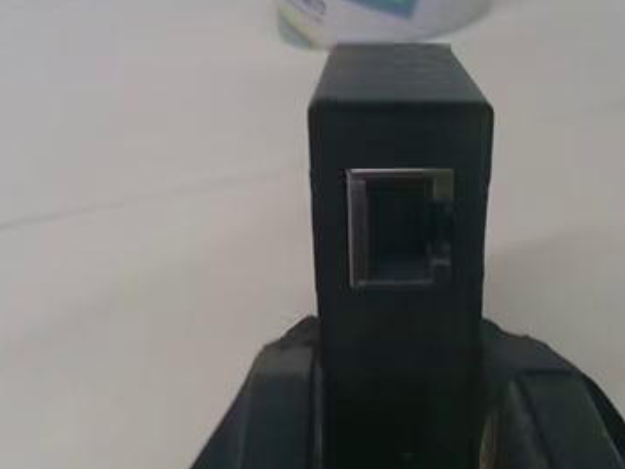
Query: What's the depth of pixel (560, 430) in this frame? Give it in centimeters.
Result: Pixel (560, 430) sits about 6.6 cm away.
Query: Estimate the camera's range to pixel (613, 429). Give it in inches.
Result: 2.7 in or so.
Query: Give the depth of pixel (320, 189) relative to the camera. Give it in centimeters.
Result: Roughly 7.9 cm from the viewpoint.
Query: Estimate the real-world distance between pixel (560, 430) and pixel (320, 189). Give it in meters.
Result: Roughly 0.036 m in a straight line.
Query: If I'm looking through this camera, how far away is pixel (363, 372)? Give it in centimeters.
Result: Roughly 8.4 cm from the viewpoint.
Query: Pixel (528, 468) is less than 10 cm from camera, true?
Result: Yes
